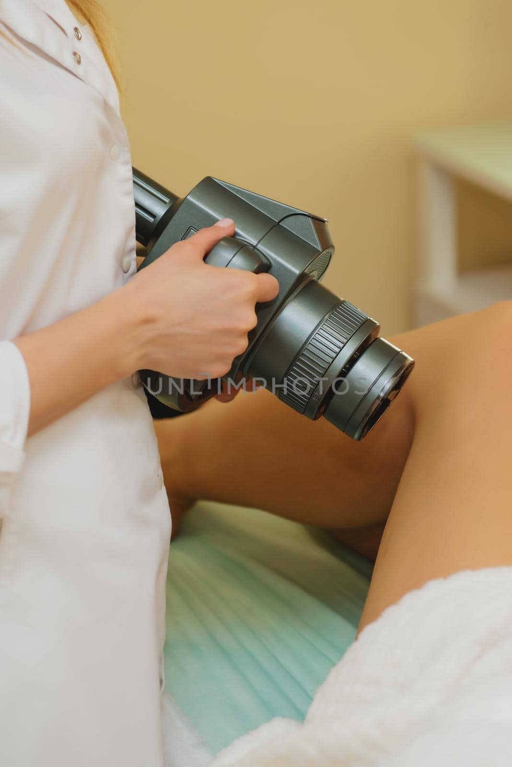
Say which is physically larger, the device handle at (204, 389) or the ribbed metal ring at (320, 354).
Answer:
the device handle
Looking at this photo, what's the depth of the device handle at (204, 389)? I need it in meters.
Answer:
1.030 metres
Need depth of the grey massage device at (287, 324) from the camera. I need it in meters.
Answer:
0.985 metres
